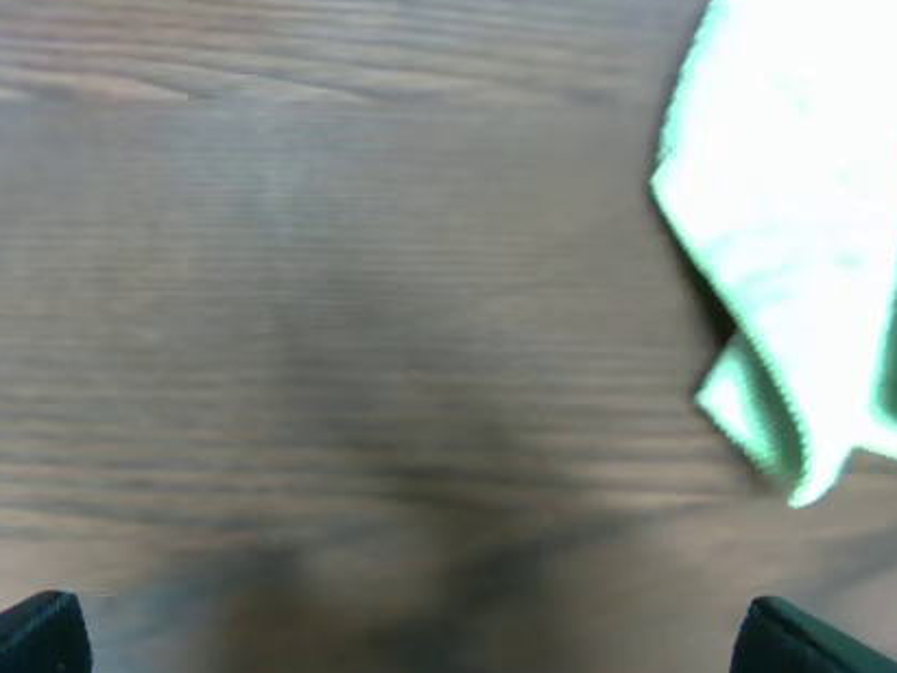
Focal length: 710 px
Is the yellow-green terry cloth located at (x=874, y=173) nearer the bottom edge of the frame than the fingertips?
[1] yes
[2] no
[2]
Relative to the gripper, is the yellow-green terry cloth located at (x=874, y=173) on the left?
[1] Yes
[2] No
[2]
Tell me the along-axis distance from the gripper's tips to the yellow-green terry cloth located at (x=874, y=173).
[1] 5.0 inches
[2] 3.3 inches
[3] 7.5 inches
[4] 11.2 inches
[3]
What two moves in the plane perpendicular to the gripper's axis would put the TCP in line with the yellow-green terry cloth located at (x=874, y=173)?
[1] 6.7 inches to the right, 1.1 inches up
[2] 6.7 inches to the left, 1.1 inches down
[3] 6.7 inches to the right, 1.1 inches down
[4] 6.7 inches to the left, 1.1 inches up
[1]
